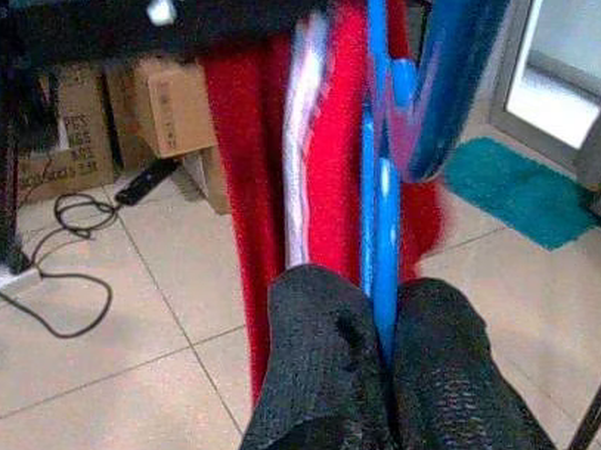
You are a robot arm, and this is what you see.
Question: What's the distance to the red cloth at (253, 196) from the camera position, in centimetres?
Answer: 15.7 cm

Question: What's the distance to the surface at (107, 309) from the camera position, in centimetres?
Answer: 120.9 cm

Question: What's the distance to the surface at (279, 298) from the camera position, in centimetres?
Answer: 8.5 cm

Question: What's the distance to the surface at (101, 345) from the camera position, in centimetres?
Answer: 113.1 cm

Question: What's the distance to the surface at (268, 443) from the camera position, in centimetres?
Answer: 6.1 cm

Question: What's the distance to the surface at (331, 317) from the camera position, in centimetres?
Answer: 7.7 cm

